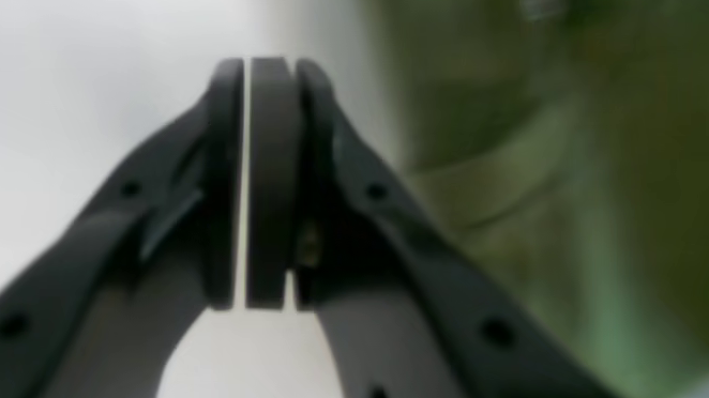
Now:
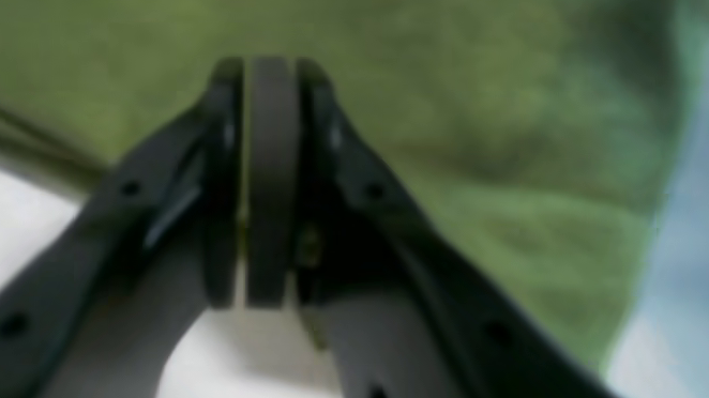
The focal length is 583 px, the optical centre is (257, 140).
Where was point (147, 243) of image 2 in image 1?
on the gripper
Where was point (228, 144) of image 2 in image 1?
on the gripper
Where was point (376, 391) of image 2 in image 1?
on the gripper
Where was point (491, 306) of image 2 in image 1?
on the gripper
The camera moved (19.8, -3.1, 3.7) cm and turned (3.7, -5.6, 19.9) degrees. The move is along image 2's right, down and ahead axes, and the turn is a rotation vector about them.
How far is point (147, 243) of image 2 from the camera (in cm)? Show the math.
Same point in image 1: it moves with the camera, so can't triangulate
Estimated depth ≈ 7.8 cm
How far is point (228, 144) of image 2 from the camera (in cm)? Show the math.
Same point in image 1: it moves with the camera, so can't triangulate
Estimated depth ≈ 9.5 cm
